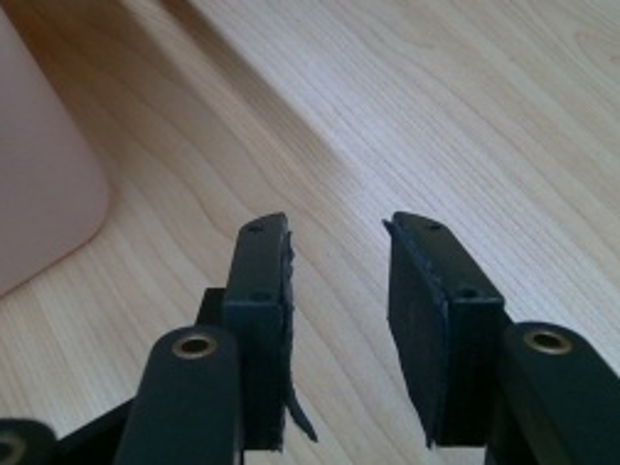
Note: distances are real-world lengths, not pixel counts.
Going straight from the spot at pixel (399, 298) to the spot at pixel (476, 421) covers 2.5 cm.
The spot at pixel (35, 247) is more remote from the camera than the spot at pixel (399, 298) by 8.6 cm.
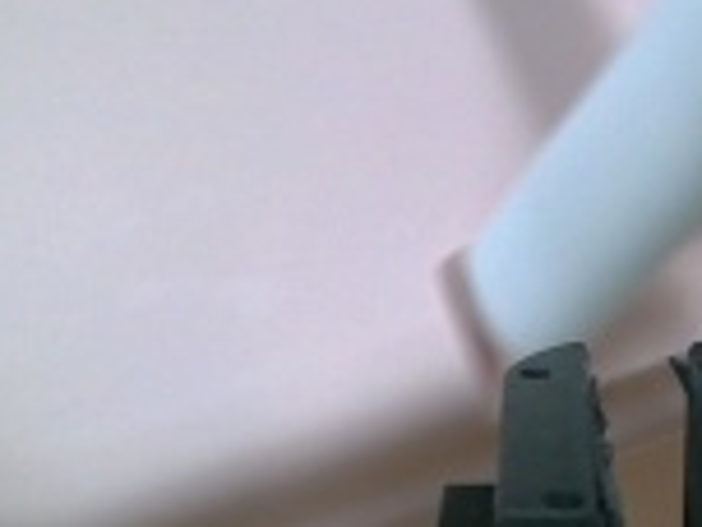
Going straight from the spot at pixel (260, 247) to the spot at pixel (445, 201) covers 2.9 cm.
